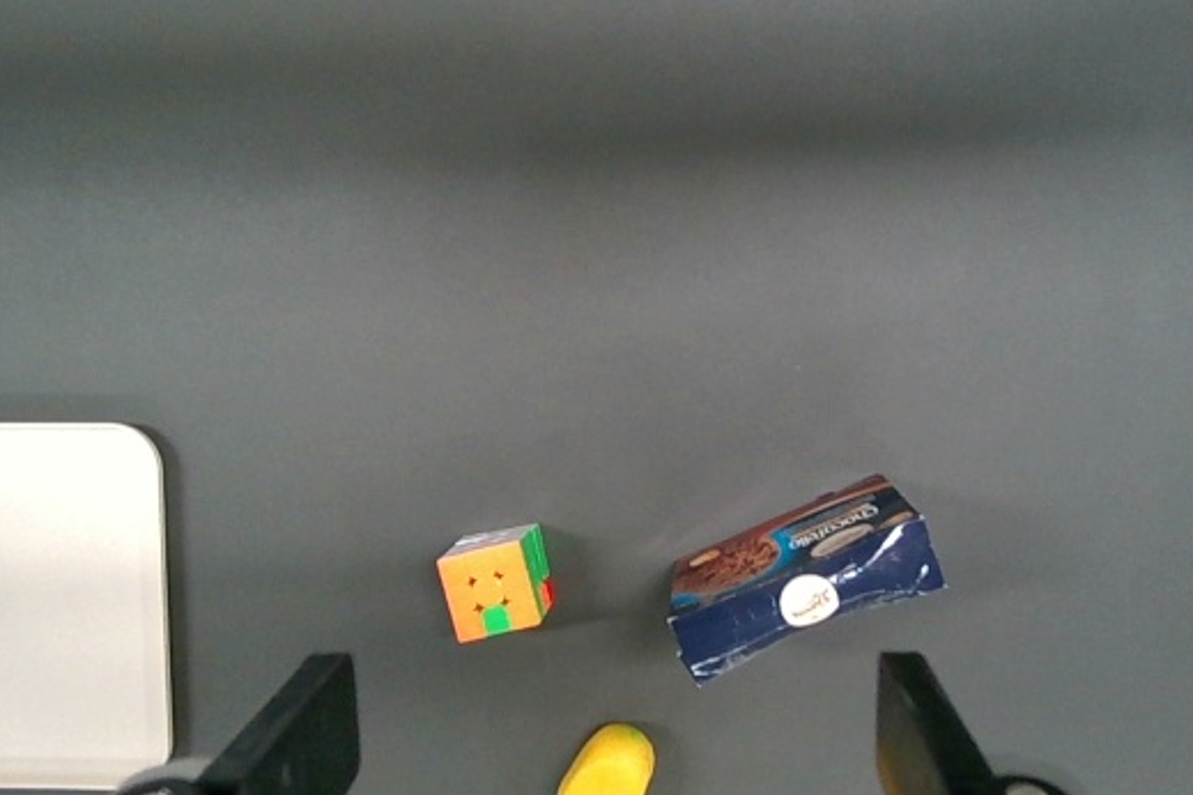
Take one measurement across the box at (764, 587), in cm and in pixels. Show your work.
Physical span ≈ 15.3 cm
Endpoints: (670, 625), (925, 524)
Apparent span = √((925 − 670)² + (625 − 524)²) = 274 px
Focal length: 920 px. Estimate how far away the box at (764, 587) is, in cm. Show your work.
Depth = focal length × physical span / apparent span = 920 × 15.3 / 274 = 51.4 cm
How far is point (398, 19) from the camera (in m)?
0.61
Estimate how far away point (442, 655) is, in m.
0.63
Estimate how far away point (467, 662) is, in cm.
63.0
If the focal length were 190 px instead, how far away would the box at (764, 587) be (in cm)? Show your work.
Depth = focal length × physical span / apparent span = 190 × 15.3 / 274 = 10.6 cm
